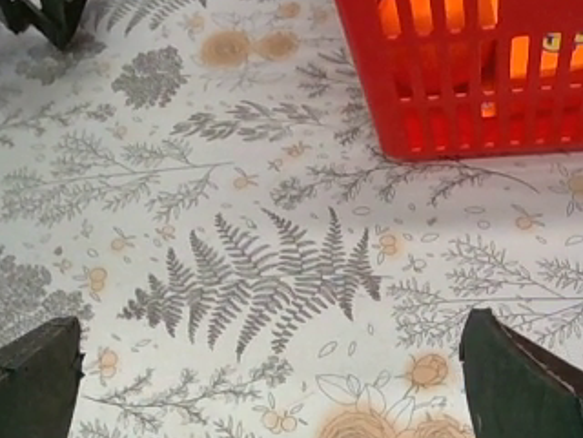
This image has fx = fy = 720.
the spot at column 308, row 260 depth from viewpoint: 42.7 centimetres
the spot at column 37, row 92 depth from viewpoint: 55.3 centimetres
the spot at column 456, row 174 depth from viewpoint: 44.2 centimetres
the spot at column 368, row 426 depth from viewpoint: 36.6 centimetres
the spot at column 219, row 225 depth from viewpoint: 45.3 centimetres
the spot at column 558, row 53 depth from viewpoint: 36.7 centimetres
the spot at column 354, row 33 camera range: 35.0 centimetres
